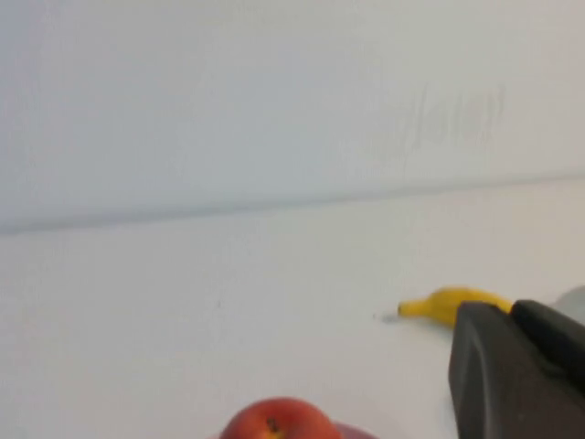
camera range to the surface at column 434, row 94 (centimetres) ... 70.2
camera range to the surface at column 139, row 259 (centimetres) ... 60.3
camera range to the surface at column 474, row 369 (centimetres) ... 9.8
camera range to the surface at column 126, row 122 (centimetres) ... 61.9
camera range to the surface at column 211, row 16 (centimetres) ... 58.6
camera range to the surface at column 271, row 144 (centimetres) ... 67.6
